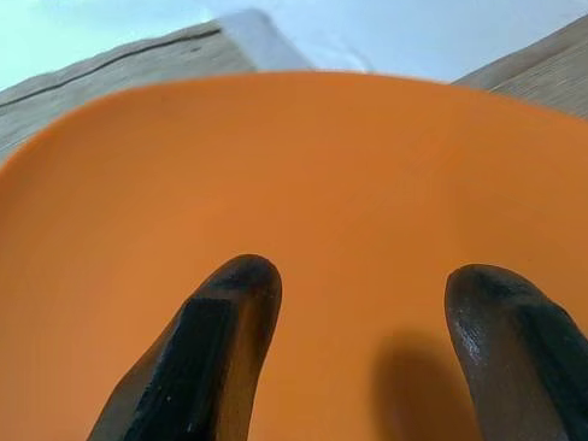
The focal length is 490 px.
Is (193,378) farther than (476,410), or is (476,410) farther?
(476,410)

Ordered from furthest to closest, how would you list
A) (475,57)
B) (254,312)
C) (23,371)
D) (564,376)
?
(475,57)
(23,371)
(254,312)
(564,376)

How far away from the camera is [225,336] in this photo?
69 mm

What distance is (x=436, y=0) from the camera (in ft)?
0.797

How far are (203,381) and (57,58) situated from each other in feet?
0.705

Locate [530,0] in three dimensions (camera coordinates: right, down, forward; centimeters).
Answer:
(11.6, -10.8, 23.7)

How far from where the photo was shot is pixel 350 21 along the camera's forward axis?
0.776 ft

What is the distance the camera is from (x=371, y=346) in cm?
12.4

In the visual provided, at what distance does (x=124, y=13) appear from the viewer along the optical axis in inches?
9.74

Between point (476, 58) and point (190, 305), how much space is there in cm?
18.9

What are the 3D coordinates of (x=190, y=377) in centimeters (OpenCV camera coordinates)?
(-1.3, 2.0, 6.3)

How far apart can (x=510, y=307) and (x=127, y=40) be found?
0.718ft

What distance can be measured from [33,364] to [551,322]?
0.119 m

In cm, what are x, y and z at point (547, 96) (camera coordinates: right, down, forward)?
(10.1, -4.9, 19.1)

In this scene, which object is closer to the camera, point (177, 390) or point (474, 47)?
point (177, 390)

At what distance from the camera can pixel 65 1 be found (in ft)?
0.837

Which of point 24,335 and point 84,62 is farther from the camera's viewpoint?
point 84,62

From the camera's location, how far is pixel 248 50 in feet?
0.732

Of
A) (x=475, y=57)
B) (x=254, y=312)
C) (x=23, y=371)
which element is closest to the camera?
(x=254, y=312)

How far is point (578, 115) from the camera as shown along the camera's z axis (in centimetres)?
18.4

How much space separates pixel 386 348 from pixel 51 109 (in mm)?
165

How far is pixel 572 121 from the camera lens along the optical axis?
0.158 m

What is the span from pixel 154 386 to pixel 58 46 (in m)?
0.220
